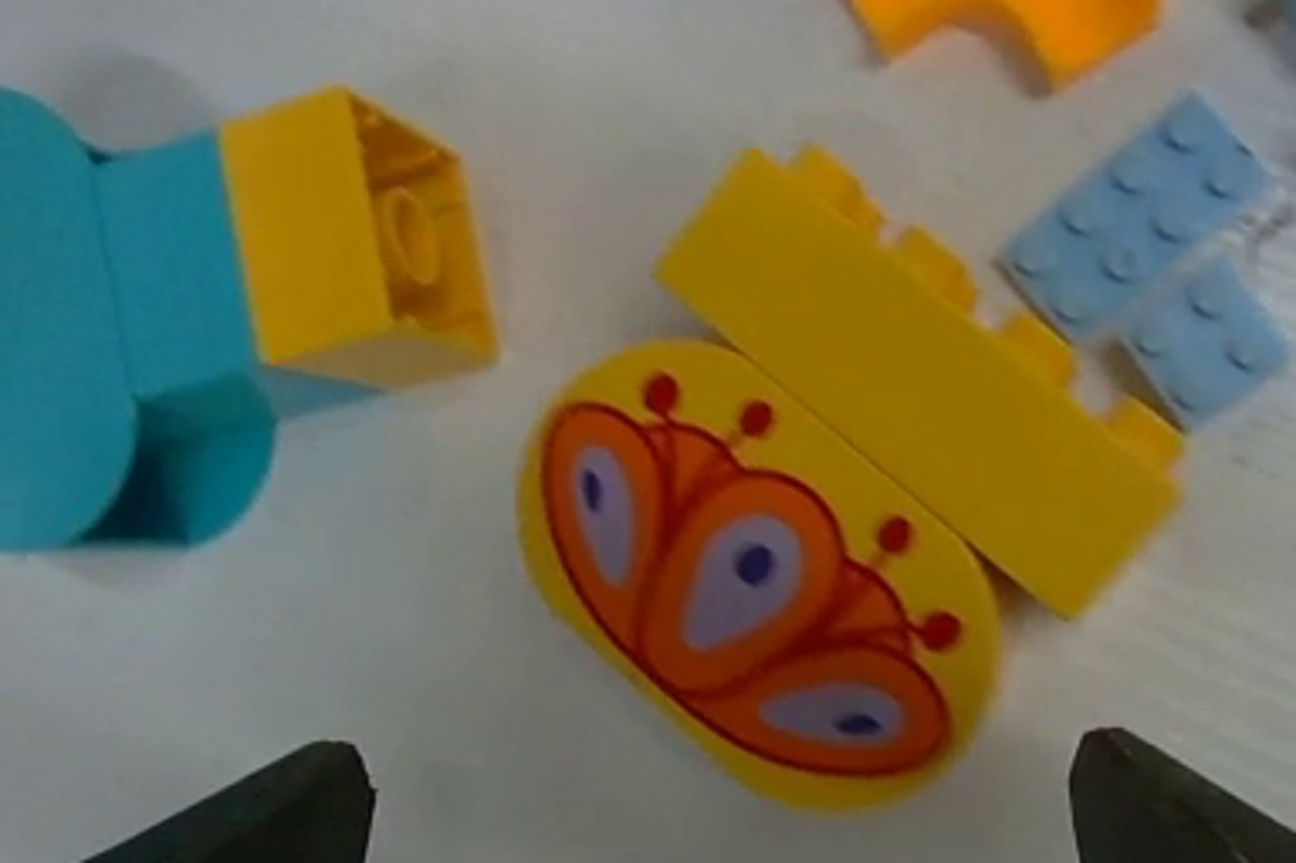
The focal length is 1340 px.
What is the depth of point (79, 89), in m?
0.210
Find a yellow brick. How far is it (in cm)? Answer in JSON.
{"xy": [966, 414], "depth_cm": 14.8}
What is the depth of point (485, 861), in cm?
19.8
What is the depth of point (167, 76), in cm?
20.6
